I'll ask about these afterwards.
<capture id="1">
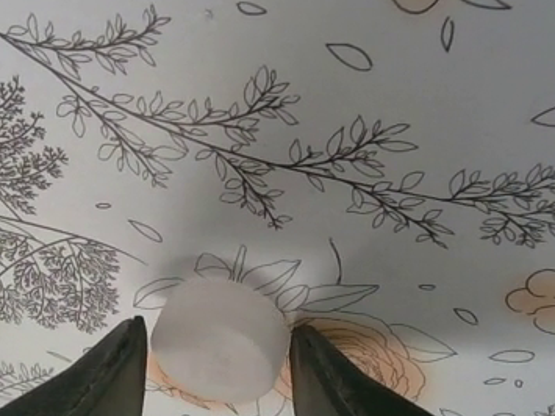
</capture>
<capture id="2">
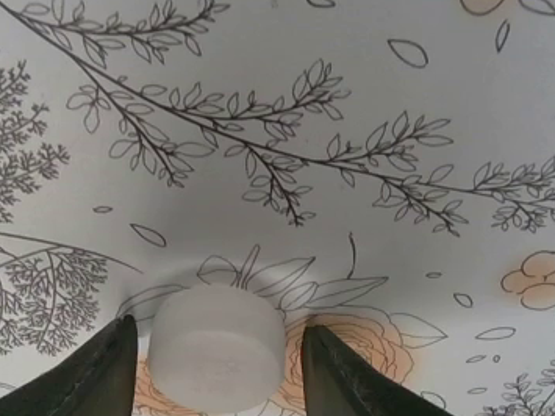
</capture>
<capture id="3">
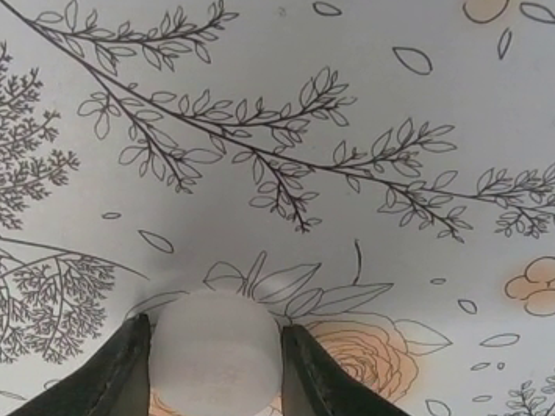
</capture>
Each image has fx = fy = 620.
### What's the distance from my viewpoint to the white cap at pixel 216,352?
About 13.4 cm.

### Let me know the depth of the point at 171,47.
About 10.9 cm.

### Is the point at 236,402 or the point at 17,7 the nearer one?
The point at 17,7.

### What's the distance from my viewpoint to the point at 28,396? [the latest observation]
About 16.0 cm.

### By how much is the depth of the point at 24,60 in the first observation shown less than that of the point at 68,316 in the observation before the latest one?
2.4 cm.

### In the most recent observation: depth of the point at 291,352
About 12.6 cm.

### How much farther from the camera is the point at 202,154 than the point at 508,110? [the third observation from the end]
About 2.0 cm.

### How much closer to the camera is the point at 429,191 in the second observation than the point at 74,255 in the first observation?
2.7 cm.

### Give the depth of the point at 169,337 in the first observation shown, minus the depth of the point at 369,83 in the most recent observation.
2.5 cm.

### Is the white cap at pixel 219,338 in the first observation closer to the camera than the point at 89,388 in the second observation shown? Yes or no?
No.

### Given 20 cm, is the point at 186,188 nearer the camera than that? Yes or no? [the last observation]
Yes.

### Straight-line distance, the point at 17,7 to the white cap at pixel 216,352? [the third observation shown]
About 7.9 cm.

